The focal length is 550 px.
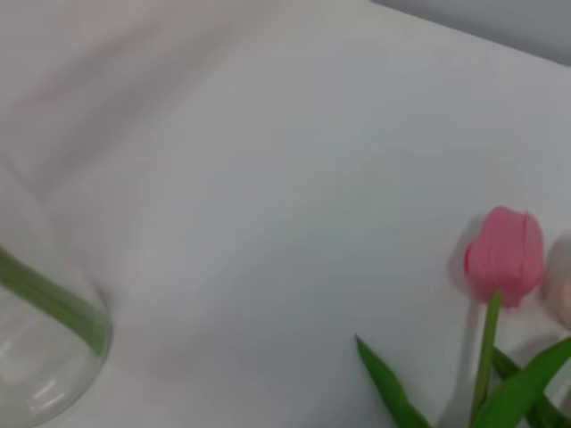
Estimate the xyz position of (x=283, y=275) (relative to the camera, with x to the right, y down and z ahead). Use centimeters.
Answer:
(0.6, 3.5, 29.1)

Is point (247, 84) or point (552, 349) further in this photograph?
point (247, 84)

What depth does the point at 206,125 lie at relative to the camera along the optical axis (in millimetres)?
348

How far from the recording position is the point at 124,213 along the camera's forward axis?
0.316m

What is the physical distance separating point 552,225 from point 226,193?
7.01 inches

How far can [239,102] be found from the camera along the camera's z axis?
0.356m

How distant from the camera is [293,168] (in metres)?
0.327

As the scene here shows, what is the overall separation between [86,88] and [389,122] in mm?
199

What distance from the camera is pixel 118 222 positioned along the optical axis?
12.33 inches

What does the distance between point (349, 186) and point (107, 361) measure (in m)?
0.159

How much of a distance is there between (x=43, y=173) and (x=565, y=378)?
296mm

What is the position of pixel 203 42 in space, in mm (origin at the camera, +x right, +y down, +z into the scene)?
(-47, -116, 387)

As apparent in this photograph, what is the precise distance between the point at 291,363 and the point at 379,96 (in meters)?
0.178

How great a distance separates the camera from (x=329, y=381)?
0.262 meters

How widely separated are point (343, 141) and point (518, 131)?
10.4 centimetres

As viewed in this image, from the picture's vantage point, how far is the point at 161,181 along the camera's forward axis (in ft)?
1.071

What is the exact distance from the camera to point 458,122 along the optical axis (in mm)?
338

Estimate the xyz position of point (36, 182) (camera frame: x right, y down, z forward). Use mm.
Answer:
(-139, -16, 330)

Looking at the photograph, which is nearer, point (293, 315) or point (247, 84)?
point (293, 315)

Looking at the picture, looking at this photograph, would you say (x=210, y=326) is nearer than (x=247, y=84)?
Yes

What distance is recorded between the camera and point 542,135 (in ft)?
1.079
